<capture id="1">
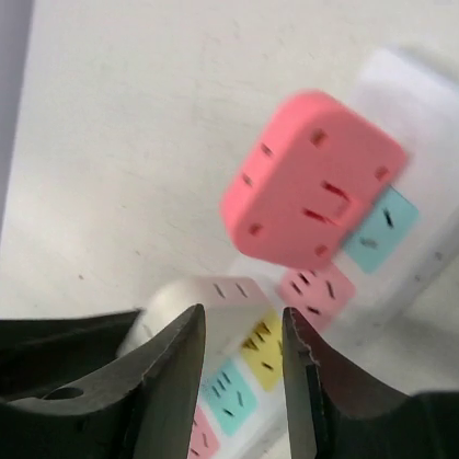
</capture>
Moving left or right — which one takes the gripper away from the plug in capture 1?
left

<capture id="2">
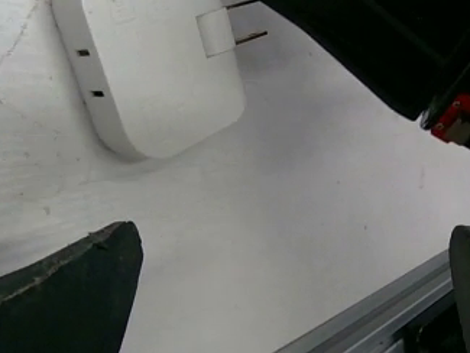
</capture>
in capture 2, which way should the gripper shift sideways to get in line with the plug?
left

